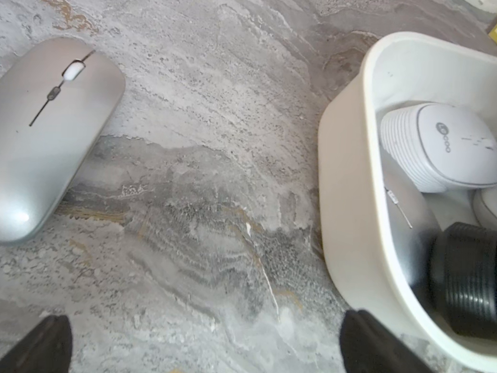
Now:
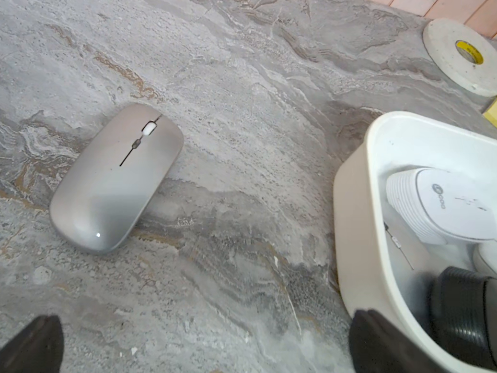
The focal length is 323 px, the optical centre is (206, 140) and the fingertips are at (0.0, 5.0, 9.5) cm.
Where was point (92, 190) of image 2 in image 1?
out of view
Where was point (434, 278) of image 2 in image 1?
[434, 236]
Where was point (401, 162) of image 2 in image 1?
[399, 98]
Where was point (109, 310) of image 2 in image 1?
[33, 313]
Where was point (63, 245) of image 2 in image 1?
out of view
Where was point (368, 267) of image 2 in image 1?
[362, 235]
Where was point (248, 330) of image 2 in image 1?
[214, 316]
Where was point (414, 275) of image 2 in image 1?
[412, 234]
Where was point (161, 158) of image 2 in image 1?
[97, 110]
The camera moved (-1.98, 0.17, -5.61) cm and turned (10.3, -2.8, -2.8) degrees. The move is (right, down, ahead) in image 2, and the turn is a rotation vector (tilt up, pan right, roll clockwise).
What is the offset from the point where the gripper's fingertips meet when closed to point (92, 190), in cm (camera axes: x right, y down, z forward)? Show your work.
In image 1: out of view, so can't triangulate
Estimated depth ≈ 20.4 cm
Right of the camera ≈ -7.2 cm
Down from the camera ≈ 3.0 cm
Offset = (right, down, depth) - fingertips = (-7.2, 3.0, 20.4) - (0.0, 5.0, 9.5) = (-7.2, -2.0, 10.9) cm
Between the fingers? no
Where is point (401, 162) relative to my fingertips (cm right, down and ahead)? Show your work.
In image 1: (399, 98)
Lens distortion: small
Corrected for the turn = (399, 98) rotated by (-10.3, 2.8, 2.8) degrees = (421, 166)
Shift in x = 421 - 401 = 20 px
Pixels from centre = 421 - 206 = 215 px
Depth = (focal length · move right - pixels from centre · move ahead) / shift = (323 · (-1.98) - 215 · (-5.61)) / 20 = (-639.54 - (-1206.15)) / 20 = 566.61 / 20 = 28.3 cm
Right of the camera = (x - centre x) · depth / focal length = (401 - 206) · 28.3 / 323 = 17.1 cm
Down from the camera = (y - centre y) · depth / focal length = (162 - 140) · 28.3 / 323 = 1.9 cm
Offset = (right, down, depth) - fingertips = (17.1, 1.9, 28.3) - (0.0, 5.0, 9.5) = (17.1, -3.1, 18.8) cm
Between the fingers? no
